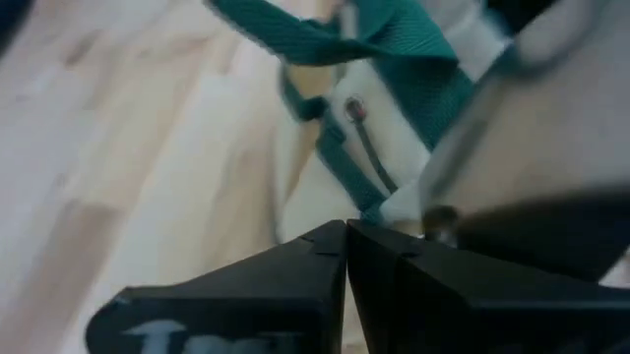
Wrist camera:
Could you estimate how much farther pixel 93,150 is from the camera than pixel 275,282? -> Pixel 93,150 sits deeper in the scene than pixel 275,282, by 5.6 inches.
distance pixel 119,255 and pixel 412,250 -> Straight-line distance, pixel 119,255 to pixel 412,250: 6.4 inches.
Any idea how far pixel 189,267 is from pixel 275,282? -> Pixel 189,267 and pixel 275,282 sit about 5.8 inches from each other.
